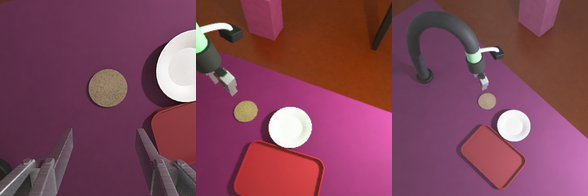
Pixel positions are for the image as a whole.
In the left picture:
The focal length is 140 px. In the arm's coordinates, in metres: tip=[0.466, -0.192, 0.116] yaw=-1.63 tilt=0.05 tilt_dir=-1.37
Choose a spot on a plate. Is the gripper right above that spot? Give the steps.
Plate: at (191, 66)
Spot straight below the gripper: (100, 93)
Offset right in the image: about 0.207 m
Offset up in the image: about 0.063 m
Image right, in the arm's axes = (cos(yaw), sin(yaw)) = (cos(-1.63), sin(-1.63)) = (-0.059, -0.998)
Image up, in the arm's axes = (-sin(yaw), cos(yaw)) = (0.998, -0.059)
Move = offset right * image right + offset up * image up = 0.207 * (-0.059, -0.998) + 0.063 * (0.998, -0.059) = (0.051, -0.210) m
Goal = tip + move = (0.466, -0.192) + (0.051, -0.210) = (0.517, -0.402) m
Length of the move = sqrt(0.051^2 + (-0.210)^2) = 0.216 m
Lined up (within 0.02 m)? 0.216 >= 0.02, so no
